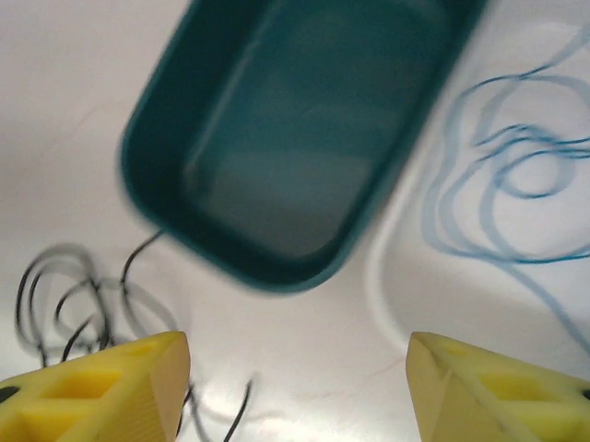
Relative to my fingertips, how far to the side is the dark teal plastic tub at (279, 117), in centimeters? 1.4 centimeters left.
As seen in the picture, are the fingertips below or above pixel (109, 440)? The fingertips appear above pixel (109, 440) in the picture.
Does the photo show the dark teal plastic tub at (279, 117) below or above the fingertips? The dark teal plastic tub at (279, 117) appears above the fingertips in the photo.
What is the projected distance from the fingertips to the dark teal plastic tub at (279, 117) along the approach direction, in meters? That'd be 0.213 meters.
